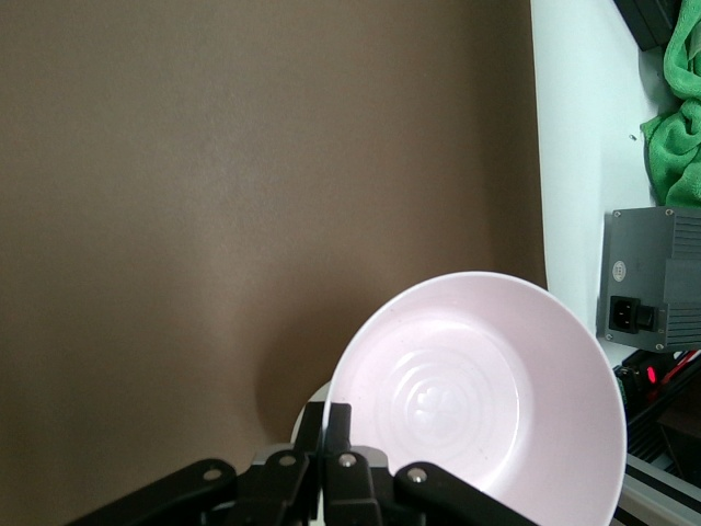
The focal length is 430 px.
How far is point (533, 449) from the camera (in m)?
0.20
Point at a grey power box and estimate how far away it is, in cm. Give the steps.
Location: (650, 281)
Opposite edges: (648, 207), (648, 350)
Span in the image = 350 − 207 = 143 px
Actual span ≈ 11.8 cm
Depth = focal length × actual span ÷ span in the image = 430 × 11.8 ÷ 143 = 35.5 cm
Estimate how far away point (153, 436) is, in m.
0.25
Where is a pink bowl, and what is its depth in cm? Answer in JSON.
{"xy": [482, 399], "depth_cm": 20.7}
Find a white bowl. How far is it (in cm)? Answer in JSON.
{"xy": [438, 384], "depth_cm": 20.5}
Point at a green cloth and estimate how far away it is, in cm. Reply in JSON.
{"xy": [677, 143], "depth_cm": 38.3}
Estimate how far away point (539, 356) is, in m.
0.20
